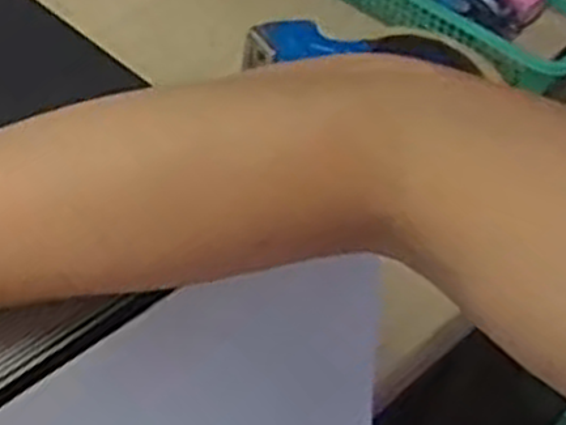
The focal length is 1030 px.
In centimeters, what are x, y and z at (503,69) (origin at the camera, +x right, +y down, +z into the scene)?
(15.7, -10.2, 75.1)

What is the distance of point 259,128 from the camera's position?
0.298 meters

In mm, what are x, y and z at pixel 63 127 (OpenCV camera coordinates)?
(-64, -24, 294)

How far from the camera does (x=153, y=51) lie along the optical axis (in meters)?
0.777

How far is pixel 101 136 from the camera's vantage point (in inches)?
11.49

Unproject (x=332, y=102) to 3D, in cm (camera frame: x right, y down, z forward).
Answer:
(1.4, -3.2, 30.3)

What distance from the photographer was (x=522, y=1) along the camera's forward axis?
79.4 centimetres

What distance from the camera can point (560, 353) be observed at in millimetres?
288

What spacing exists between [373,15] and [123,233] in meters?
0.562

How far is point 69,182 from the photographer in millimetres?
288

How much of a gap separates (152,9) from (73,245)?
0.552 metres

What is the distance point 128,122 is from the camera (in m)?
0.295

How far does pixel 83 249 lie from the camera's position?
0.293 metres

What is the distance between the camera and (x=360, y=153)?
0.294m
